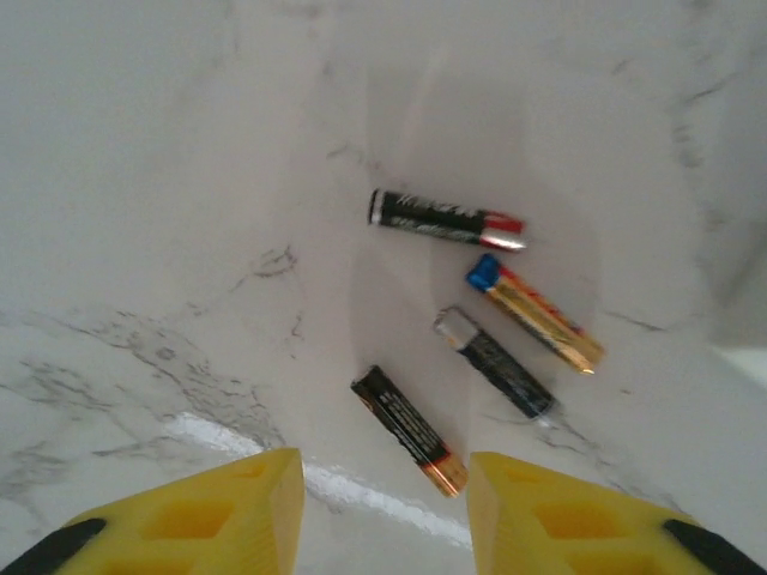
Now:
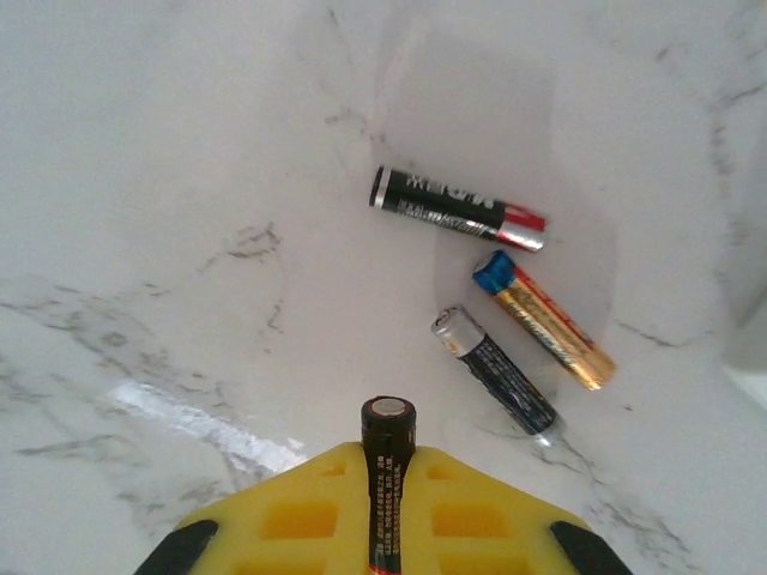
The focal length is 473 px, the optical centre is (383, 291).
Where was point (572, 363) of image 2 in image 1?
[562, 350]
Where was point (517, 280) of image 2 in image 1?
[502, 278]
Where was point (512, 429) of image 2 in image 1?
[515, 415]
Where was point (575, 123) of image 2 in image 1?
[546, 136]
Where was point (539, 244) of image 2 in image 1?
[519, 245]
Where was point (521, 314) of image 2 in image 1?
[510, 308]
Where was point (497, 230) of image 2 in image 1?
[480, 236]
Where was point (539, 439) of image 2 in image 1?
[541, 423]
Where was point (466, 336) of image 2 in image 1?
[462, 331]
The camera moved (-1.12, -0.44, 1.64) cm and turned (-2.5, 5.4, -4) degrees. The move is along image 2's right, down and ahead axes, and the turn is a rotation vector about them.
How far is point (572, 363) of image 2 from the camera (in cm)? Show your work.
Same point in image 1: (562, 350)
Lens distortion: small
With the camera's turn undone = (562, 350) rotated by (2.5, -5.4, 4) degrees = (508, 338)
Disparity in x = 508 - 572 = -64 px
Pixels from centre = 508 - 383 = 125 px
Depth = (focal length · move right - pixels from centre · move ahead) / disparity = (473 · (-1.12) - 125 · 1.64) / (-64) = (-529.76 - 205) / (-64) = -734.76 / (-64) = 11.5 cm
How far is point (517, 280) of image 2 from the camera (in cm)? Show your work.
Same point in image 1: (502, 278)
Lens distortion: small
With the camera's turn undone = (502, 278) rotated by (2.5, -5.4, 4) degrees = (457, 264)
Disparity in x = 457 - 517 = -60 px
Pixels from centre = 457 - 383 = 74 px
Depth = (focal length · move right - pixels from centre · move ahead) / disparity = (473 · (-1.12) - 74 · 1.64) / (-60) = (-529.76 - 121.36) / (-60) = -651.12 / (-60) = 10.9 cm
